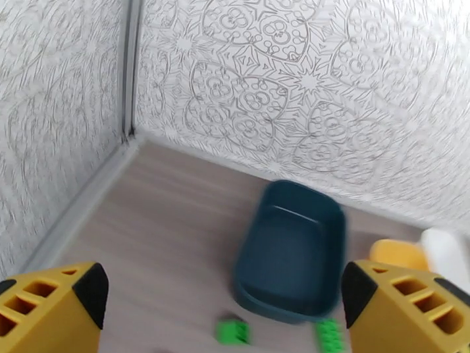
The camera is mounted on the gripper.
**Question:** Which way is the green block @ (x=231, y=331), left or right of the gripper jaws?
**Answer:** Right.

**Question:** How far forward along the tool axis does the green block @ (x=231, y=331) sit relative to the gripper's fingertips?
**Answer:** 10 centimeters.

